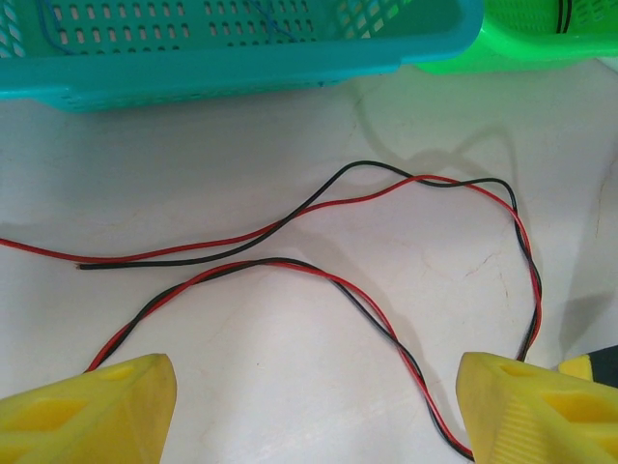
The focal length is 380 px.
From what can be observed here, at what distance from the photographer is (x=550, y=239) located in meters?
0.342

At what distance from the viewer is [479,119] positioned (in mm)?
331

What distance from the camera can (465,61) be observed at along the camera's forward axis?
0.265 meters

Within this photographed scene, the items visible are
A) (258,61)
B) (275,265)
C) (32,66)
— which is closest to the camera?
(32,66)

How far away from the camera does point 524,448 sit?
6.6cm

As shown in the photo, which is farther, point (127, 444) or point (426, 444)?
point (426, 444)

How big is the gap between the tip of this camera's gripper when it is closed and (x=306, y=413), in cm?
17.8

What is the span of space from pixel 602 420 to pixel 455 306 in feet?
0.796

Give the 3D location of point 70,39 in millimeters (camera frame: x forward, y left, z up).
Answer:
(226, 144, 115)

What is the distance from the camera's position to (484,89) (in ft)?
1.106

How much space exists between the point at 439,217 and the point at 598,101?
24.4 centimetres

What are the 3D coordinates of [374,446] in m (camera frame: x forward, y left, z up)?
(0.263, -0.045, -0.149)

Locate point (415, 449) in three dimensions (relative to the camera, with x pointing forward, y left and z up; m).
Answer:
(0.273, -0.077, -0.157)

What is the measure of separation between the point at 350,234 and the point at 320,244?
2.5cm

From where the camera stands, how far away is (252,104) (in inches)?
10.37

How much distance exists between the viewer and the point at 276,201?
26.1 centimetres

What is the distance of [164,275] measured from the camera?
23.1 centimetres

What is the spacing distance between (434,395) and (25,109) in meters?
0.329

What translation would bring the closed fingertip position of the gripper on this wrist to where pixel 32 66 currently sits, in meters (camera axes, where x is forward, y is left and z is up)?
(0.035, 0.096, 0.091)

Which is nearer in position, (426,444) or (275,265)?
(275,265)

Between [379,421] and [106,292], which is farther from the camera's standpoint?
[379,421]

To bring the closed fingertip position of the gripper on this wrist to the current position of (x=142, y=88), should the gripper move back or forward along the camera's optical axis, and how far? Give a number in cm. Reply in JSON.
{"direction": "forward", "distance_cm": 4.7}

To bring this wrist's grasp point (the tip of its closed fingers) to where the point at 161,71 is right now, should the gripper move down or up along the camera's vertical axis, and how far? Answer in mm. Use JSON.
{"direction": "up", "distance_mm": 95}

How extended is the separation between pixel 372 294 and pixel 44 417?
0.744 feet

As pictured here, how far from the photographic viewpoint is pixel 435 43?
0.186 meters

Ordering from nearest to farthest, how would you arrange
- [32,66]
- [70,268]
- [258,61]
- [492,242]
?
[32,66] → [258,61] → [70,268] → [492,242]

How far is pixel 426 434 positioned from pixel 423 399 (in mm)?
25
